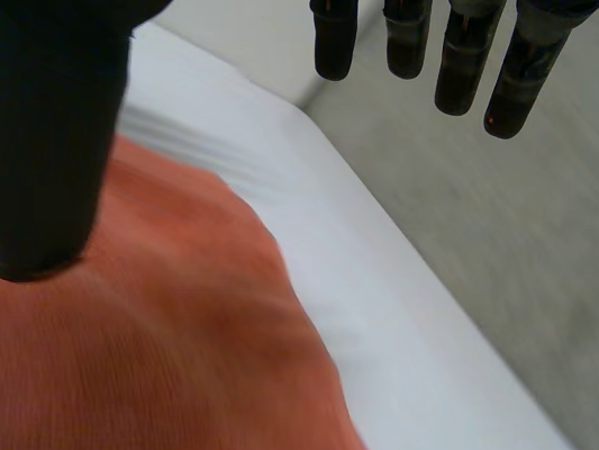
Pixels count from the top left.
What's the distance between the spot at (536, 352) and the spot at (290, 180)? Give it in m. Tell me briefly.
Taking depth into account, the spot at (536, 352) and the spot at (290, 180) are 0.372 m apart.
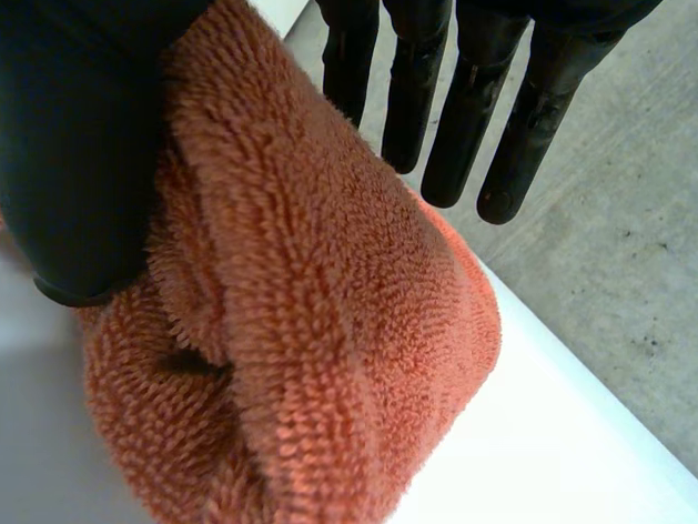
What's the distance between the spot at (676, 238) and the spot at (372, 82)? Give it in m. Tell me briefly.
Taking depth into account, the spot at (676, 238) and the spot at (372, 82) are 0.498 m apart.
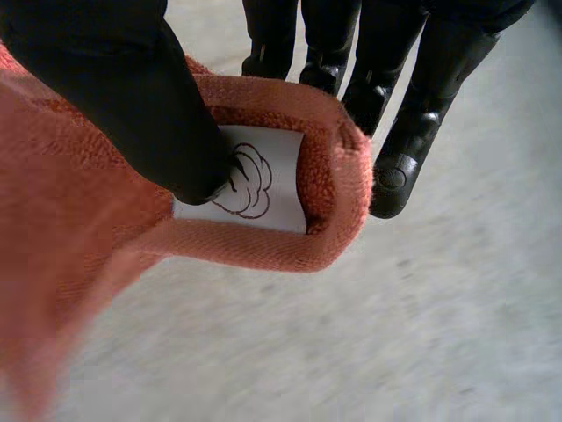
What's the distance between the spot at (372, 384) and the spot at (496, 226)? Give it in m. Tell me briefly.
Taking depth into account, the spot at (372, 384) and the spot at (496, 226) are 0.439 m apart.
